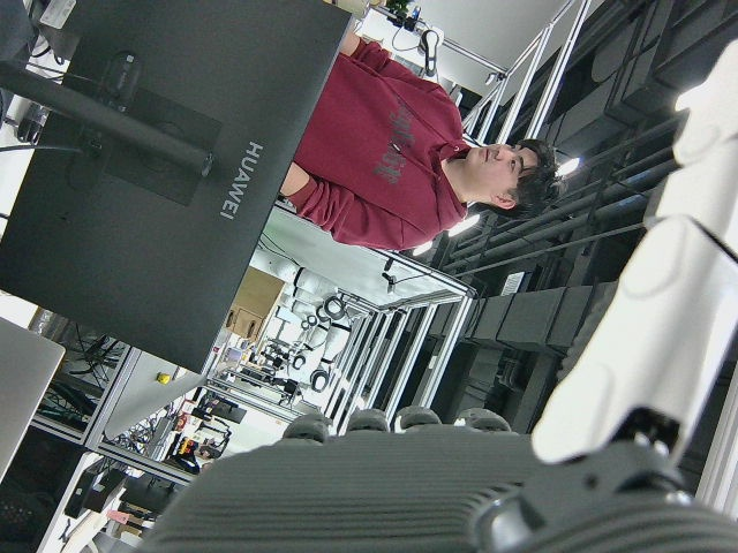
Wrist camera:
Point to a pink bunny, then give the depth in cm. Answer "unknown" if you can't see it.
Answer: unknown
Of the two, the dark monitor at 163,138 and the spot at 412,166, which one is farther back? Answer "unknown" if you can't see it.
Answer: The spot at 412,166
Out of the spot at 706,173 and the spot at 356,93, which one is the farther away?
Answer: The spot at 356,93
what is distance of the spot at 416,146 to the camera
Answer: 144.7 cm
